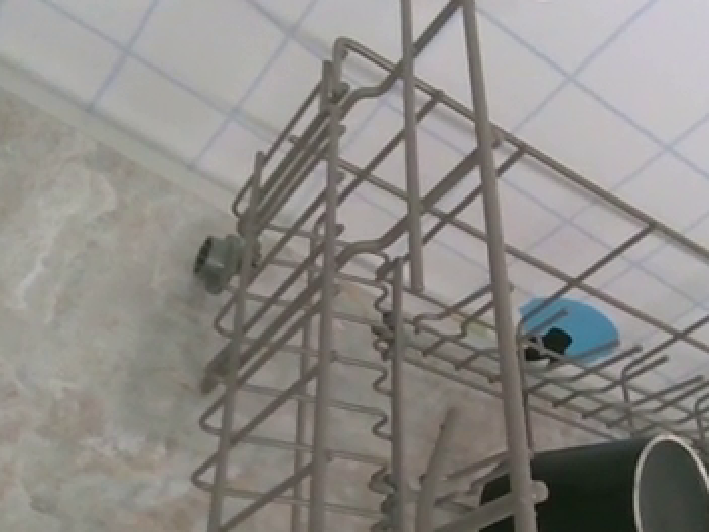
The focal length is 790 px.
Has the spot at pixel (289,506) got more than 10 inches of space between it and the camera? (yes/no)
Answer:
Yes
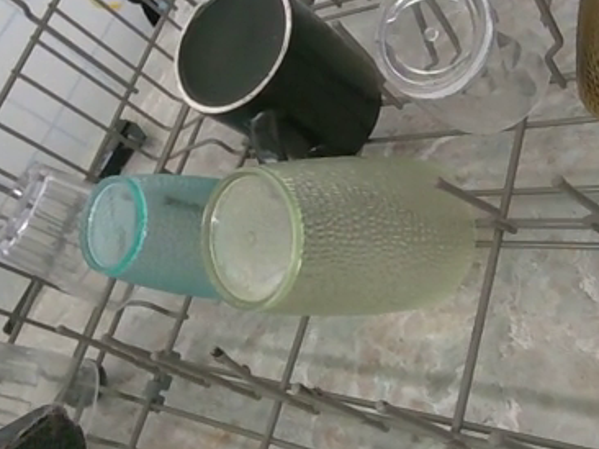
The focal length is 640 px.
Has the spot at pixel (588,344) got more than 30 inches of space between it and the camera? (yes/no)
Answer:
No
